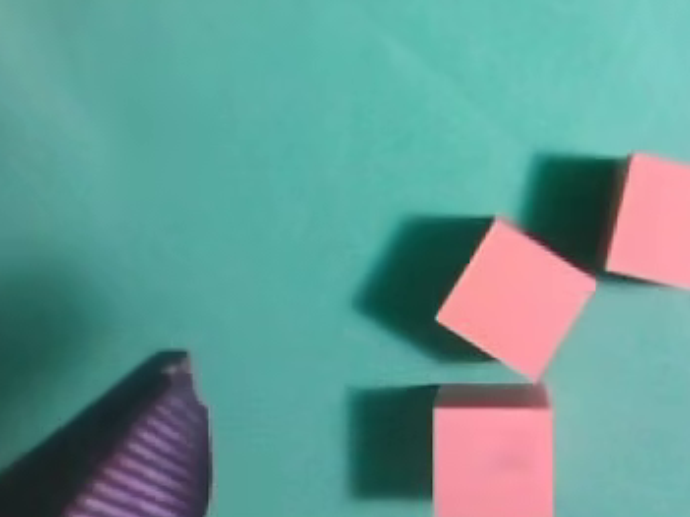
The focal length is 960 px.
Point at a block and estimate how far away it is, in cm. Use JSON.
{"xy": [516, 301], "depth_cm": 24.1}
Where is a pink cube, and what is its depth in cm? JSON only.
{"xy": [494, 429], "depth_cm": 23.9}
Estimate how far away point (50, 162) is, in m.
0.275
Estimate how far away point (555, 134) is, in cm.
27.1
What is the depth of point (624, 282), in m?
0.270
